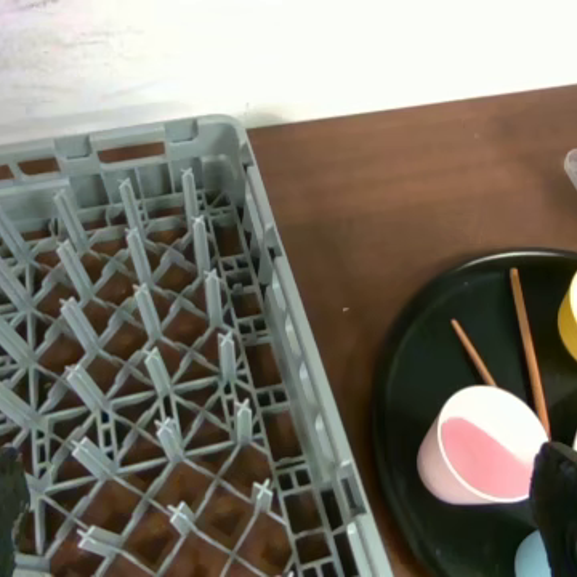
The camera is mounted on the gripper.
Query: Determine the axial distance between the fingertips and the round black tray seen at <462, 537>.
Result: Around 7.9 inches to go.
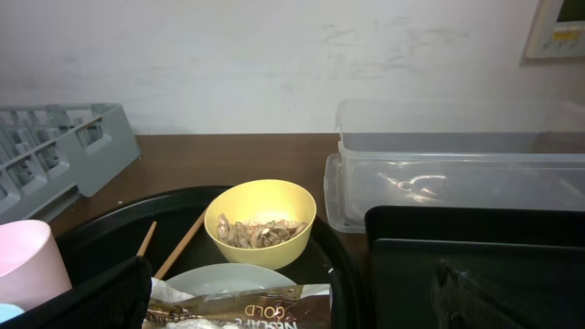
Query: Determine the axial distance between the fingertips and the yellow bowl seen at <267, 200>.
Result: Around 9.6 inches to go.
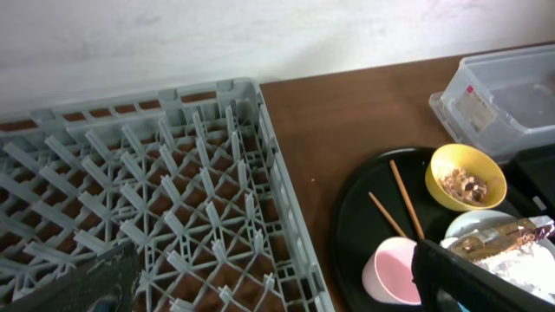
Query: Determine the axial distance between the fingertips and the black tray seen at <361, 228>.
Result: Around 11.2 inches to go.
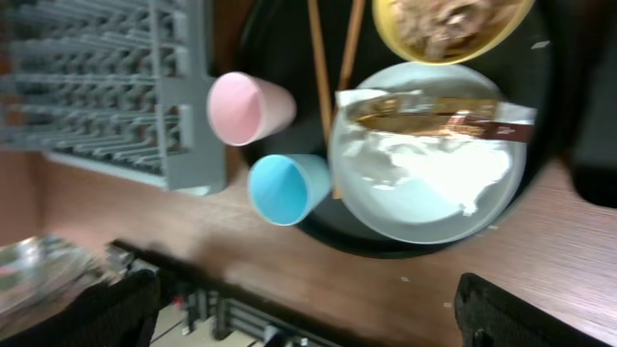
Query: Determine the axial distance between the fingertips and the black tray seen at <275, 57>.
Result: Around 13.8 inches to go.
